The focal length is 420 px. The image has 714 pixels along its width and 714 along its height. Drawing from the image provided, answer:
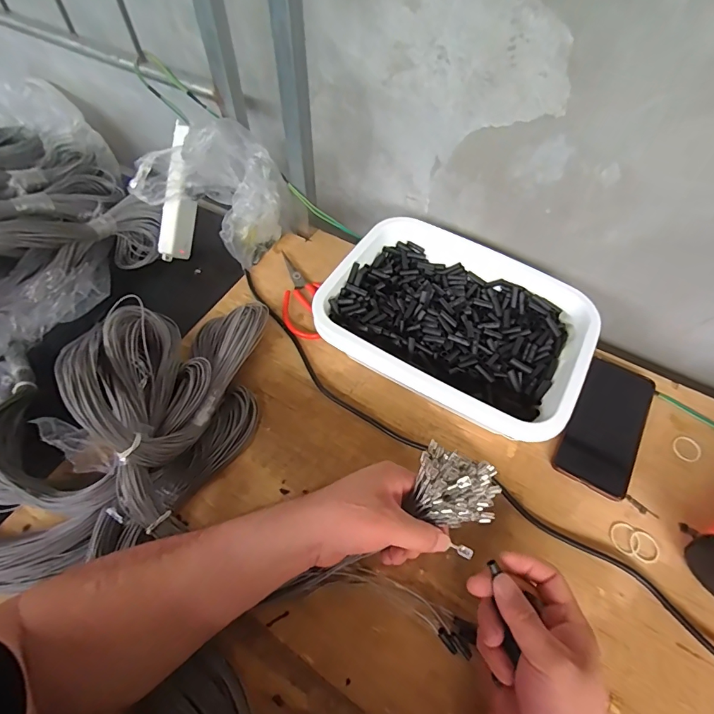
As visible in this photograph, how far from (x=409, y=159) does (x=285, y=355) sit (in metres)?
0.312

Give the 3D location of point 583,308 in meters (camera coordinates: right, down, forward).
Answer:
(0.266, -0.057, 0.489)

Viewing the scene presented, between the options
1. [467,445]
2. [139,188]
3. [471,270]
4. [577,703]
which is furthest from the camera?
[139,188]

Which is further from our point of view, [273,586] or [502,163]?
[502,163]

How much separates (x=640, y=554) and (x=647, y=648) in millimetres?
80

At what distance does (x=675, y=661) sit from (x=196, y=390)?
1.713ft

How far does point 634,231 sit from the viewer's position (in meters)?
0.479

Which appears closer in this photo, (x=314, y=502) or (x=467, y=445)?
(x=314, y=502)

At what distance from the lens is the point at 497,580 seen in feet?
1.105

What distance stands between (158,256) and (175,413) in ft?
1.148

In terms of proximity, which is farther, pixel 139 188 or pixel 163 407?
pixel 139 188

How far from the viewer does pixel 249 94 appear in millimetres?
607

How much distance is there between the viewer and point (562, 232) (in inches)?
20.77

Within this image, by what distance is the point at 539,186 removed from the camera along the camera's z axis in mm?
500

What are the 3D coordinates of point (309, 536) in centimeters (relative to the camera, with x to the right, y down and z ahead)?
(-3.8, 14.5, 33.8)

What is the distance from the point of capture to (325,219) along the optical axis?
0.623 m

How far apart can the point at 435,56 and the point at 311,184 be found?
8.45 inches

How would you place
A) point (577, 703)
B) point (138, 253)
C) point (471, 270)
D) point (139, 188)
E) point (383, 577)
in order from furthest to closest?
point (138, 253)
point (139, 188)
point (471, 270)
point (383, 577)
point (577, 703)

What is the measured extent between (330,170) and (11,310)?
0.504 m

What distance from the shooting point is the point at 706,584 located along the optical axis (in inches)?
15.48

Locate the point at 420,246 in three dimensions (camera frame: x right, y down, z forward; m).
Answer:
(0.085, -0.148, 0.557)

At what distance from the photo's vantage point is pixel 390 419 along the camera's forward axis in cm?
49.2

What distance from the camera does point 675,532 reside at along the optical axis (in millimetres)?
427
